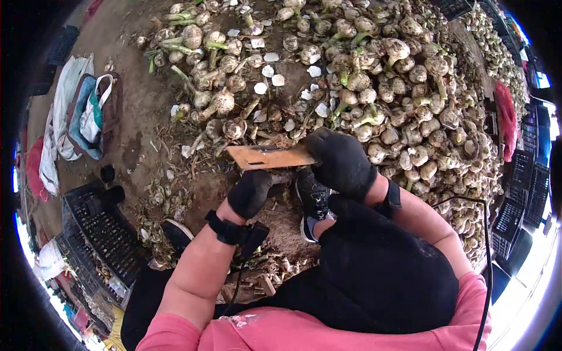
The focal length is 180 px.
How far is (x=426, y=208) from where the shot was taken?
0.235 meters

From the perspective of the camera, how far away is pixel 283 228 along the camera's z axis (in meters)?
0.531

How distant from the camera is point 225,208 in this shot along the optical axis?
26.9 centimetres

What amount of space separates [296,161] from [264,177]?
0.055m

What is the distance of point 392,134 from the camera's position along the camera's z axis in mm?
409

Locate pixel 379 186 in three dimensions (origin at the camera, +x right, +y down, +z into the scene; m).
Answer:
(0.138, 0.007, 0.252)

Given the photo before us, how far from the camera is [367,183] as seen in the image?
24.7 cm

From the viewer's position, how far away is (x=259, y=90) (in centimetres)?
41.8

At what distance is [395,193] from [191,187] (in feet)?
1.708

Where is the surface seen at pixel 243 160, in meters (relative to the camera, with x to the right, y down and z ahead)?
(-0.053, -0.024, 0.203)

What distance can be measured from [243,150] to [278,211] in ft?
1.066

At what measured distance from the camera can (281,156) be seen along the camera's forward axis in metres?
0.234

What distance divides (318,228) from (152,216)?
0.529 metres

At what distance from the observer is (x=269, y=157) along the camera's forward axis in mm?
224

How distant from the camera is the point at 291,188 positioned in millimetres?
506

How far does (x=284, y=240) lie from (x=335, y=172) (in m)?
0.354

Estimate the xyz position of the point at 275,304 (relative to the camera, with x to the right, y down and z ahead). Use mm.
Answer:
(-33, 283, 345)
